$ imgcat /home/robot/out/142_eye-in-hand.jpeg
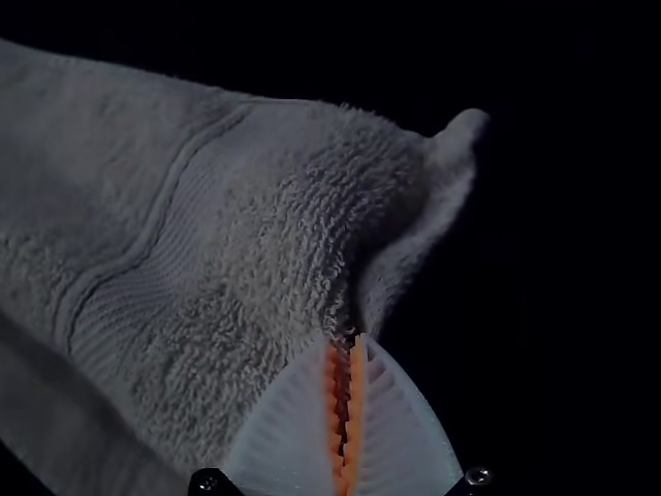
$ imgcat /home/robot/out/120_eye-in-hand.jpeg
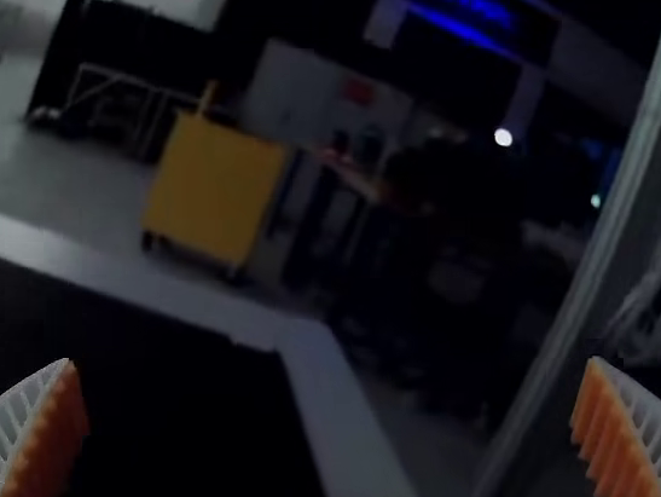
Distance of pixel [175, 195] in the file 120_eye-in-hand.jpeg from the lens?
About 3230 millimetres
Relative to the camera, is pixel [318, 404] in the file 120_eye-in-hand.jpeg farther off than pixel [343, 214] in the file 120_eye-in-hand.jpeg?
No
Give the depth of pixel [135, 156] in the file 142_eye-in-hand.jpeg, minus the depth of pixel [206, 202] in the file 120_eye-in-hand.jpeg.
-3019 millimetres
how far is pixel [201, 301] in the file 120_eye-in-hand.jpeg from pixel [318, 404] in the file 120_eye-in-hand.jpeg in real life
About 314 millimetres
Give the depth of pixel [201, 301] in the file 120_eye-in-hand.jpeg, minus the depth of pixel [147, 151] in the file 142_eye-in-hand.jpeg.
847 millimetres
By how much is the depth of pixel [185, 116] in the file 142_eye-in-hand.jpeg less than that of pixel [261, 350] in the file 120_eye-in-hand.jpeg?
735 millimetres
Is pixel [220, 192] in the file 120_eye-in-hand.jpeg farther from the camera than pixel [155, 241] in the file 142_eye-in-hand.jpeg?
Yes
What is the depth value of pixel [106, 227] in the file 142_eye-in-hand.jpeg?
About 216 millimetres
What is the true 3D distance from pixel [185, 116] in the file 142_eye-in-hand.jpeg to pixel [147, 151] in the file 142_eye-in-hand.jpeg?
About 21 millimetres
